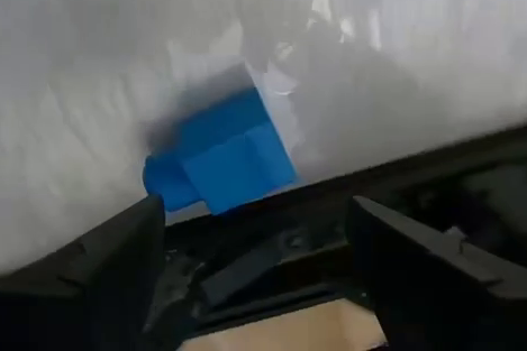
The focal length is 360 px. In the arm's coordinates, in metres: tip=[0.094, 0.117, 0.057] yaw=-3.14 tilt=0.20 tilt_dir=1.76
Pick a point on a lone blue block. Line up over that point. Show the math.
Lone blue block: pixel (221, 157)
Going straight down, the gripper lands at: (252, 156)
Offset right in the image ~ -0.011 m
Offset up in the image ~ 0.000 m
Image right, in the arm's axes = (cos(yaw), sin(yaw)) = (cos(-3.14), sin(-3.14)) = (-1.000, -0.002)
Image up, in the arm's axes = (-sin(yaw), cos(yaw)) = (0.002, -1.000)
Move = offset right * image right + offset up * image up = -0.011 * (-1.000, -0.002) + 0.000 * (0.002, -1.000) = (0.011, 0.000) m
New position = tip + move = (0.094, 0.117) + (0.011, 0.000) = (0.105, 0.117) m
Distance to move = sqrt(0.011**2 + 0.000**2) = 0.011 m
Lined up before the move (within 0.02 m)? 0.011 < 0.02, so yes
